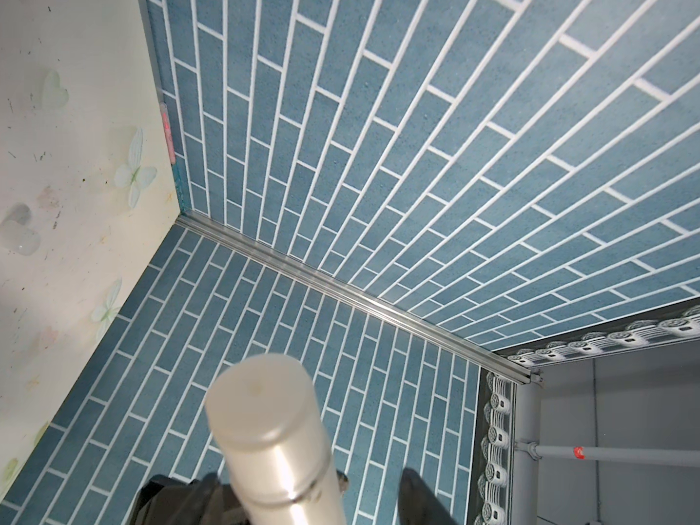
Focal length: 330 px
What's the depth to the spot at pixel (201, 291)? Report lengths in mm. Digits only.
700

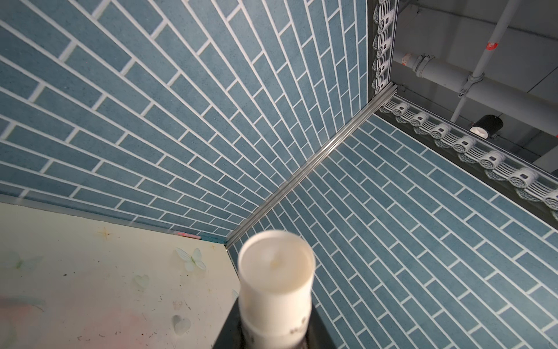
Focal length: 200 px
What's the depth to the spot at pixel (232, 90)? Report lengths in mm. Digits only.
469

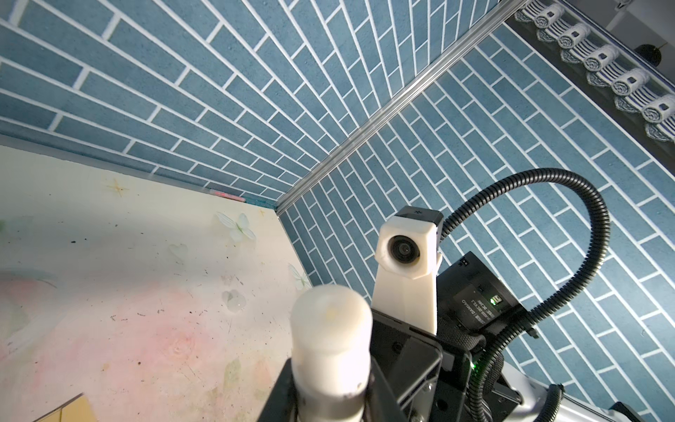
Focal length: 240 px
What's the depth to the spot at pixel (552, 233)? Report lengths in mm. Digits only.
567

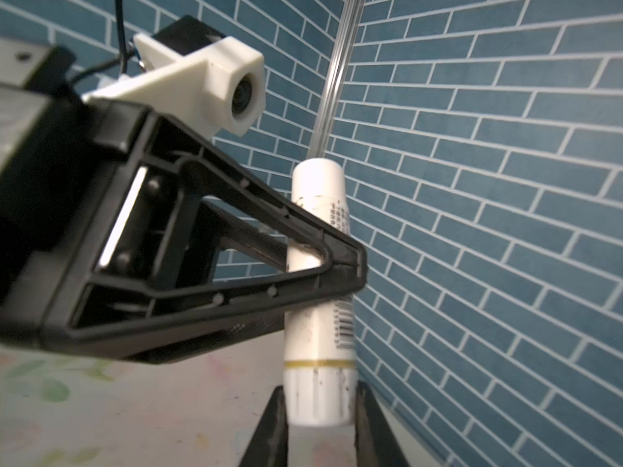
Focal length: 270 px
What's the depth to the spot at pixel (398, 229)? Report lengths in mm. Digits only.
578

